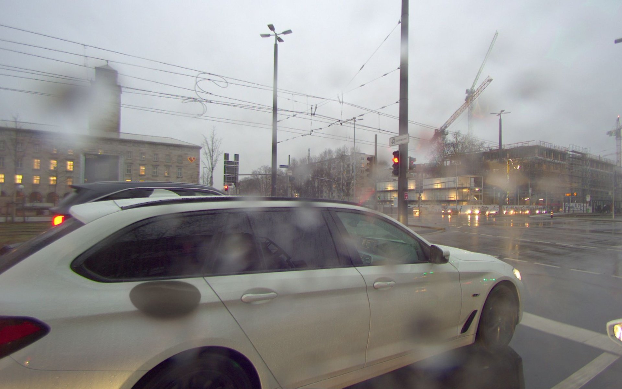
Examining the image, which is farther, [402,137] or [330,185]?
[330,185]

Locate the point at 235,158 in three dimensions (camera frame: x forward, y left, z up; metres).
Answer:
(42.40, 10.44, 4.94)

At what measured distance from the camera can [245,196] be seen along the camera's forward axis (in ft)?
7.95

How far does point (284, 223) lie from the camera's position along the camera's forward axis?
2303 mm

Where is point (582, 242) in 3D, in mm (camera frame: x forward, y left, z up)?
(11002, -9295, -1529)

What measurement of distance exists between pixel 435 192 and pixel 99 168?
69.7 m

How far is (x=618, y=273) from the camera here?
6747mm

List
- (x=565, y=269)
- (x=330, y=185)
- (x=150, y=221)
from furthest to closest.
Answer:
(x=330, y=185), (x=565, y=269), (x=150, y=221)

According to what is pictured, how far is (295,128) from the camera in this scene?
22945 mm

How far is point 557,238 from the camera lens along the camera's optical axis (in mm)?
11821

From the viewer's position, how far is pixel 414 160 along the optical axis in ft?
47.5

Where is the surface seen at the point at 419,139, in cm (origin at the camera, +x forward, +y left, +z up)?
(1416, -470, 244)

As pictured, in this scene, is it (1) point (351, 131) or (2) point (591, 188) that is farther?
(2) point (591, 188)

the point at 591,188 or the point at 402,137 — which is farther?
the point at 591,188

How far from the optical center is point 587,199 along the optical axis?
202ft

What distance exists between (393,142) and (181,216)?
541 inches

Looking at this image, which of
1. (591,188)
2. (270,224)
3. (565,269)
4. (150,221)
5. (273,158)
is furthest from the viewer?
(591,188)

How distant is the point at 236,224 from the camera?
2.17 m

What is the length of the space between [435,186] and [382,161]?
231 ft

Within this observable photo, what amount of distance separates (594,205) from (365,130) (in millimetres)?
71102

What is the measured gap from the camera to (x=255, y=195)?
2.70 m

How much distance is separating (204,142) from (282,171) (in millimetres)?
5660

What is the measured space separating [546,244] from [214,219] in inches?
455
